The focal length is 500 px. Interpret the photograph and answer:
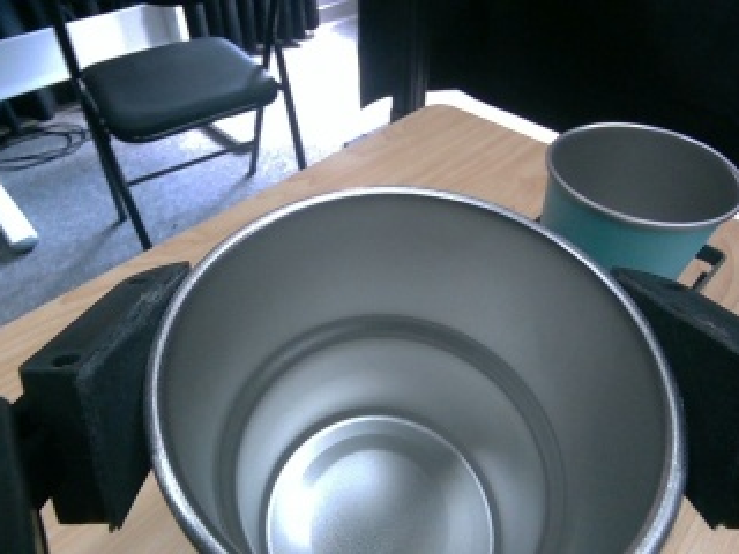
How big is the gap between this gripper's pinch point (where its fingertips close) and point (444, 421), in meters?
0.028

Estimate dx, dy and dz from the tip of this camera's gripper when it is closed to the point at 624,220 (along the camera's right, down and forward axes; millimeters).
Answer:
(101, -31, 97)

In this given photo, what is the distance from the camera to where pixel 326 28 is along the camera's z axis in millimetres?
2423

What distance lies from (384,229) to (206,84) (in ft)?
3.626

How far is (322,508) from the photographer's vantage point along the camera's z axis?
103 mm

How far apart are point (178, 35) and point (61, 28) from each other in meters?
0.935

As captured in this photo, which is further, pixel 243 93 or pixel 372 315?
pixel 243 93

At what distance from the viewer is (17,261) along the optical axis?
1.302 meters

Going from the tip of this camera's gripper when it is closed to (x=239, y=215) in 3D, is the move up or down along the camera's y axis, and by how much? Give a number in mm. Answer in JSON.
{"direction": "up", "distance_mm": 65}

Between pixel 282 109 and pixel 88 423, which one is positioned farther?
pixel 282 109

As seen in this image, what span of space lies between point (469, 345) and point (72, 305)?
0.382 m

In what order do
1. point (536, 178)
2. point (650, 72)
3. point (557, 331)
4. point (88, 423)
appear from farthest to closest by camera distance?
point (650, 72)
point (536, 178)
point (557, 331)
point (88, 423)

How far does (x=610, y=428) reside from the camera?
3.11 inches

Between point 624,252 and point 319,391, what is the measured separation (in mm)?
172

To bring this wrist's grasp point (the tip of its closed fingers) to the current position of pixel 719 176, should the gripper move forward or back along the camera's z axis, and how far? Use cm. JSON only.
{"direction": "forward", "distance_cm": 12.8}

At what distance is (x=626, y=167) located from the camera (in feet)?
0.898

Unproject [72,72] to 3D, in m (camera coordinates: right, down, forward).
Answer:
(-0.554, -0.382, 0.907)

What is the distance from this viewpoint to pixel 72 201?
1491mm

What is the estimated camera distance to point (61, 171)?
160.6cm

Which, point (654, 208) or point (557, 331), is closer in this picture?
point (557, 331)

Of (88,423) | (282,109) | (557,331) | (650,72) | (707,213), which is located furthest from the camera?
(282,109)

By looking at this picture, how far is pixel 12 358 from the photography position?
35.0 cm

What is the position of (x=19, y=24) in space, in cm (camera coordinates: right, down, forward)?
(-116.1, -84.0, 160.4)

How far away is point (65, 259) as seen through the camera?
4.296 feet

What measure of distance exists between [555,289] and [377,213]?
0.034 m

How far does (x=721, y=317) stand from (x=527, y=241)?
0.102 ft

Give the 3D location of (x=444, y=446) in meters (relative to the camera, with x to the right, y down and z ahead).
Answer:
(0.017, 0.039, 0.114)
